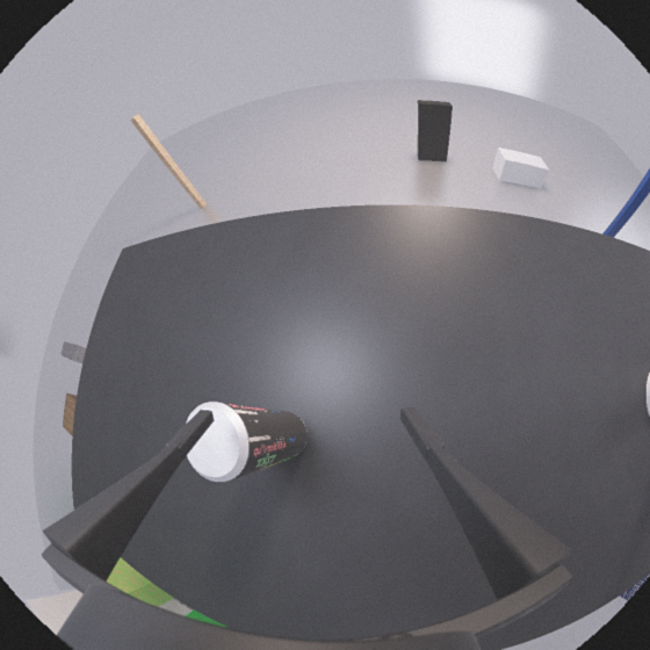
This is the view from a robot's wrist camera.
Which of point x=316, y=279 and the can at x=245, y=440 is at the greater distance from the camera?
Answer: point x=316, y=279
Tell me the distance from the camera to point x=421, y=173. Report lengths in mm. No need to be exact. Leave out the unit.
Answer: 1580
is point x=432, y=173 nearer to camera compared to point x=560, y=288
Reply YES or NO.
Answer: NO
